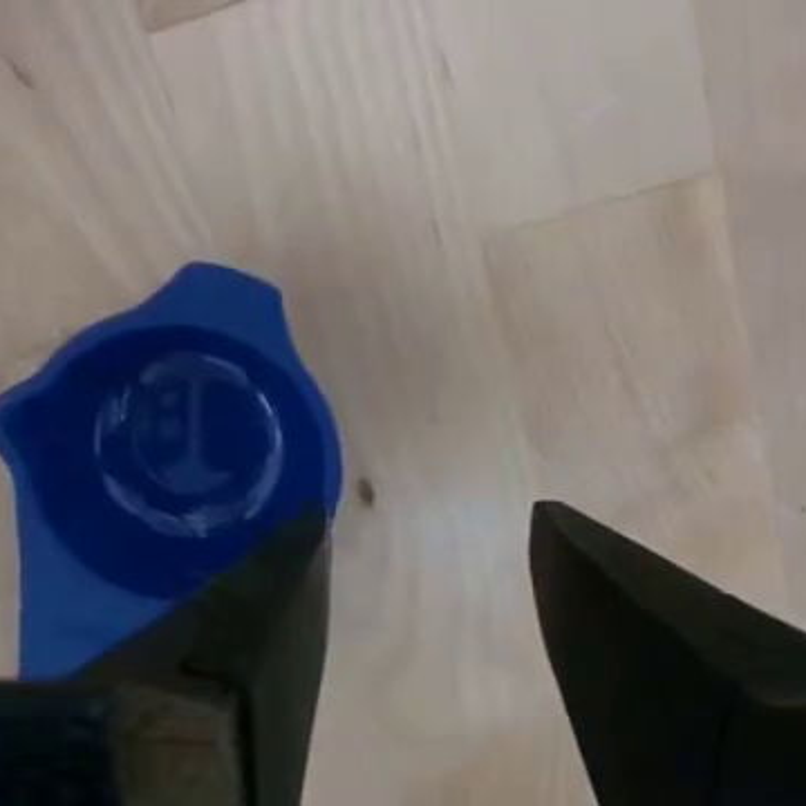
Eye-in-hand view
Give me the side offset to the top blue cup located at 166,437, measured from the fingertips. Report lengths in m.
0.046 meters to the left, approximately.
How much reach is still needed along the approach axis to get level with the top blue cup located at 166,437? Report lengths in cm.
2.9 centimeters or so.
